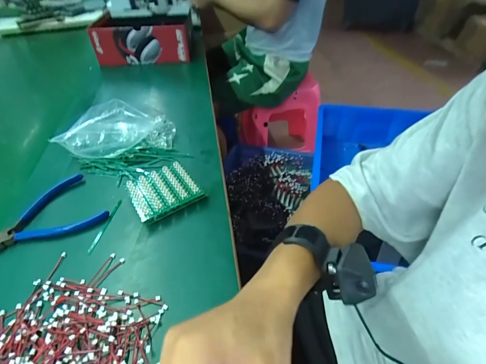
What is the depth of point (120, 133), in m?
0.45
